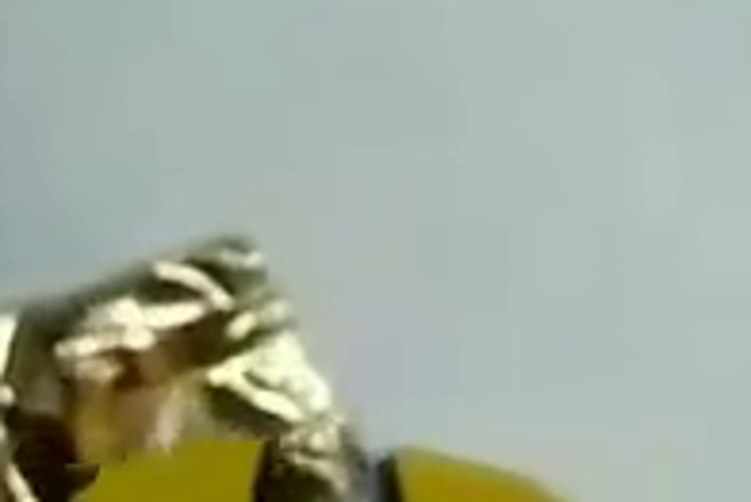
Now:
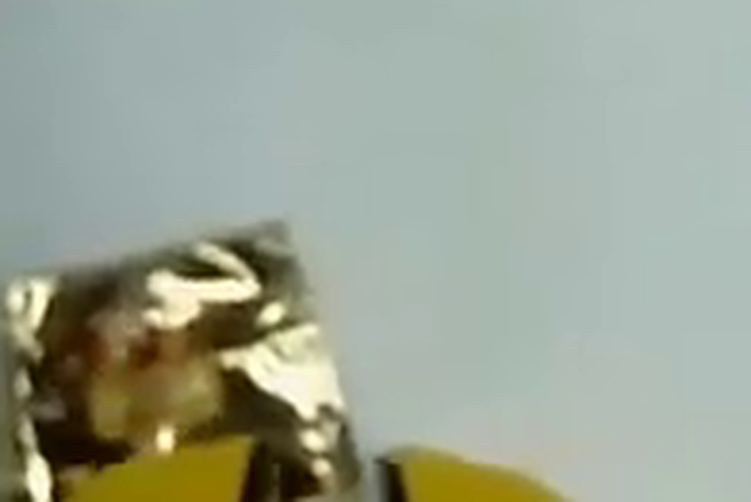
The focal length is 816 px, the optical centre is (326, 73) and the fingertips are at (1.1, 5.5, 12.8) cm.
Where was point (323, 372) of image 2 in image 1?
[308, 379]
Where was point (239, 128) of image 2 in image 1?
[182, 139]
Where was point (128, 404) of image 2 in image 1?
[110, 430]
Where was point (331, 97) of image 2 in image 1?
[269, 105]
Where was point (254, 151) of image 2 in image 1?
[200, 163]
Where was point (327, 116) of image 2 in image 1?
[268, 125]
